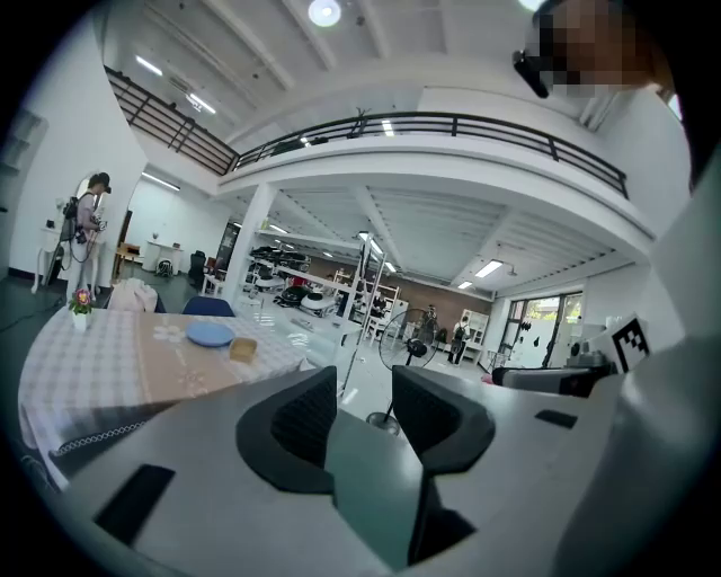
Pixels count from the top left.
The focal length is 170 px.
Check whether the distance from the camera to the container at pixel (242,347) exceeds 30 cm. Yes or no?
Yes
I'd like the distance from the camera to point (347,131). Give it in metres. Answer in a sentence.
The camera sees point (347,131) at a depth of 2.17 m.
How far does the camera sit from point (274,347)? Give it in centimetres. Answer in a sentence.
Measured from the camera, point (274,347) is 84 cm away.
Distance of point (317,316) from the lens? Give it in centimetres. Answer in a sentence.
The z-distance from the camera to point (317,316) is 182 cm.
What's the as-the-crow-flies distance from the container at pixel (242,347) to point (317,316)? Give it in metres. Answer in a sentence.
From the container at pixel (242,347) to point (317,316) it is 1.14 m.
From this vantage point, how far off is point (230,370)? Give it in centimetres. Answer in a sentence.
Along the camera's viewing axis, point (230,370) is 51 cm out.
